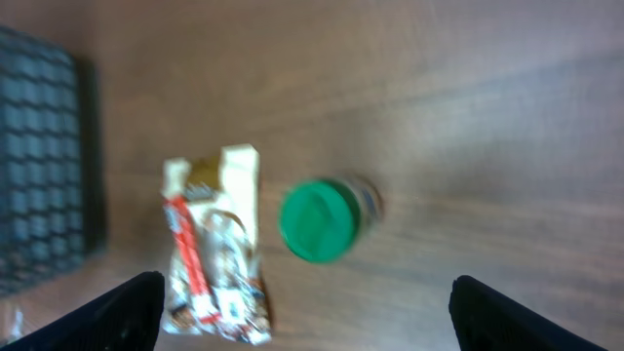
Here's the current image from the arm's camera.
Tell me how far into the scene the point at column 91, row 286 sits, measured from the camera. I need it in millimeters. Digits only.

554

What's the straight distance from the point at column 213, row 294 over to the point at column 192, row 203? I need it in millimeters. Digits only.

112

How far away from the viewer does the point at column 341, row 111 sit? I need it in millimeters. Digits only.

321

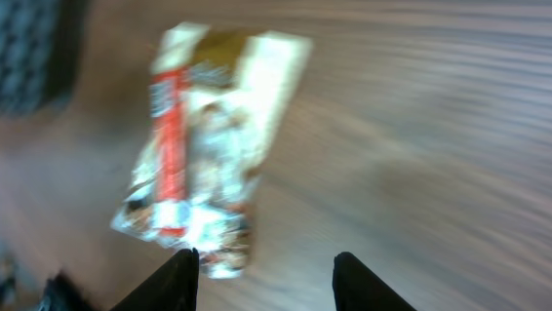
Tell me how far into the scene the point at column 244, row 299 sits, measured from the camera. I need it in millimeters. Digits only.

309

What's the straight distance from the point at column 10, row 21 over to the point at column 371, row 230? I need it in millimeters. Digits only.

418

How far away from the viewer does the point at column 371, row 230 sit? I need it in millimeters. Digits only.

249

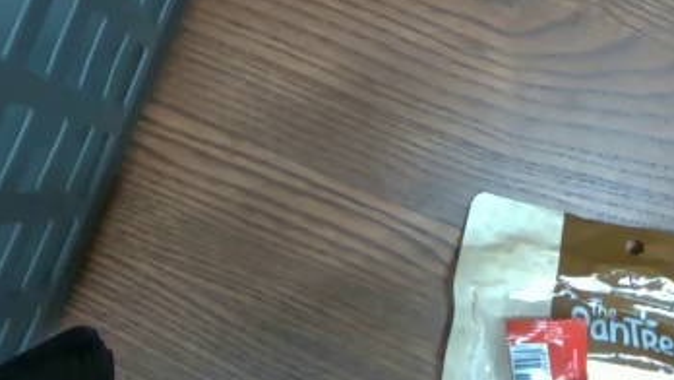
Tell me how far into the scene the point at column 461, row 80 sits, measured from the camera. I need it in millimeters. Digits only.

295

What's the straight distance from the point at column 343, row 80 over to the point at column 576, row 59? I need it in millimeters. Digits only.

113

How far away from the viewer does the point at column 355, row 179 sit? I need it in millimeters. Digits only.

299

